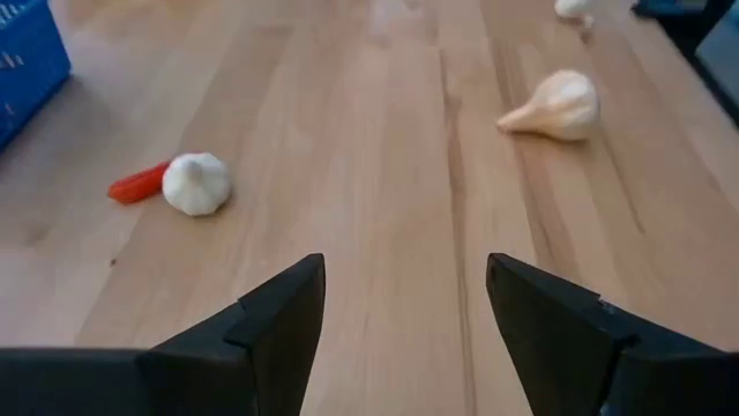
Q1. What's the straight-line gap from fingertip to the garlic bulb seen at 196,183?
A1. Roughly 15.0 centimeters.

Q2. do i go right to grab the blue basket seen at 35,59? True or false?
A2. false

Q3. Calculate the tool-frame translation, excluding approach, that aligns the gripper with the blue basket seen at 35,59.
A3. Left 24.5 centimeters and up 6.7 centimeters.

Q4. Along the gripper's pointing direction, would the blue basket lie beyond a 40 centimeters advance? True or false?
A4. false

